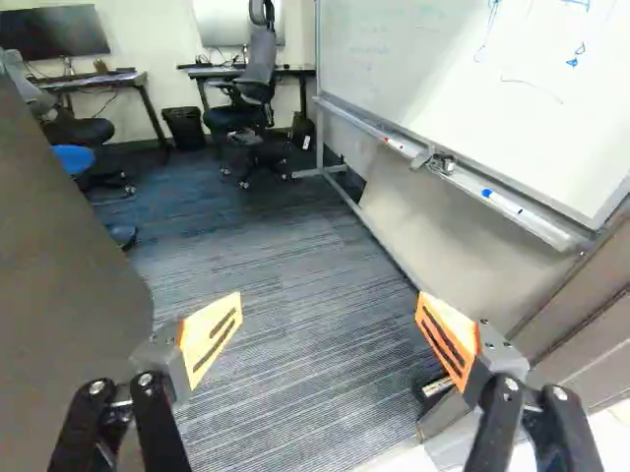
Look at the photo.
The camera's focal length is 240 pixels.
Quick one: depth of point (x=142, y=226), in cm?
Approx. 160.6cm
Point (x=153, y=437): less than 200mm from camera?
Yes
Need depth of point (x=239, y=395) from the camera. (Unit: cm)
Approx. 86.4cm
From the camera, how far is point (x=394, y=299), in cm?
Approx. 119.6cm
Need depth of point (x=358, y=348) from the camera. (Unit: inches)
Approx. 39.4in
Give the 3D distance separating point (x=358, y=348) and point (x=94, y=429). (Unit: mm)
Approx. 1018mm
